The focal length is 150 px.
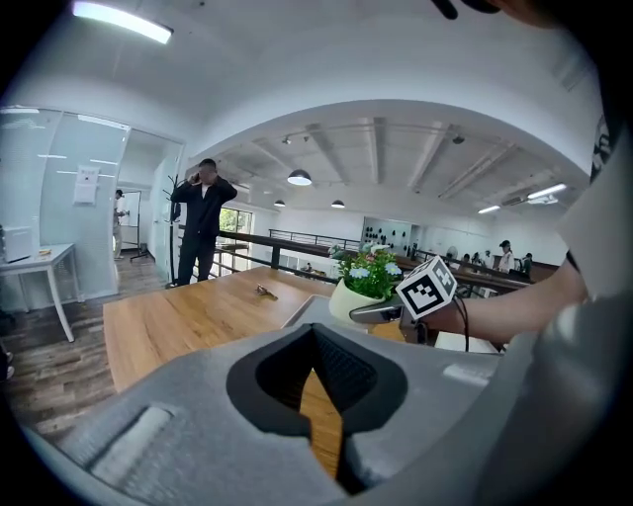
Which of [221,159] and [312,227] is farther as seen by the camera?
[312,227]

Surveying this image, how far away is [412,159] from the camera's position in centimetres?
358.2

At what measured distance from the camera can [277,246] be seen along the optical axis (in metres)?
1.265

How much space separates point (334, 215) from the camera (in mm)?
6900

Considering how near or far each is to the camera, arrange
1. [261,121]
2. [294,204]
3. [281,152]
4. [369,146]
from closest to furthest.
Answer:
[261,121], [369,146], [281,152], [294,204]

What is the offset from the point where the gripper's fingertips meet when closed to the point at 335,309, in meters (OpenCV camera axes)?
(0.039, 0.077, 0.199)

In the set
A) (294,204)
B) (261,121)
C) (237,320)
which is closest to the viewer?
(237,320)

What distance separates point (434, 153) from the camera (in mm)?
2812

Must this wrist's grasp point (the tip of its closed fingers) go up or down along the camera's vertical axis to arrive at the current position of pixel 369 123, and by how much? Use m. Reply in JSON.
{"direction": "up", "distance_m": 2.535}

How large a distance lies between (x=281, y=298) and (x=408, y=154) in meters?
4.968

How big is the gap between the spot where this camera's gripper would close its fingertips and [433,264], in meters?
0.201

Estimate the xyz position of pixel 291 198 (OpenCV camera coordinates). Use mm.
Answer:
(-1177, -2660, 7340)

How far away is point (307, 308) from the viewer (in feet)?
2.007

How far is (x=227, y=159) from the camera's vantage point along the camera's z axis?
4.270 m

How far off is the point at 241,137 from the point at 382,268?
2.099m

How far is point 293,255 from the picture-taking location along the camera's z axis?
301.53 inches

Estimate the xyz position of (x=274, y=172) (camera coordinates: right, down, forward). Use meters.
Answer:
(-1.625, -3.175, 5.577)

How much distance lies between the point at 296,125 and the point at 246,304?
1651mm

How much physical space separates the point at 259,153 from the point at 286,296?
16.513 feet

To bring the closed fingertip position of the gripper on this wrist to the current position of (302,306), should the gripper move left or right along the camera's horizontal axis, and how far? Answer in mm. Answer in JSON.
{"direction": "left", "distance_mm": 58}

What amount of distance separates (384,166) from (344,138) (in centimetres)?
190.5

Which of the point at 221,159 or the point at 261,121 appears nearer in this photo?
the point at 261,121

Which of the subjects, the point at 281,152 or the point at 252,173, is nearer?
the point at 281,152

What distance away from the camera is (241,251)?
23.899 ft

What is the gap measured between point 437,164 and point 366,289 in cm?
525.9

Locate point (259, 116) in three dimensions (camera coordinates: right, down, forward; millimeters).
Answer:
(-590, -1452, 1231)

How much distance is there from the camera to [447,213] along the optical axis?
4845 mm
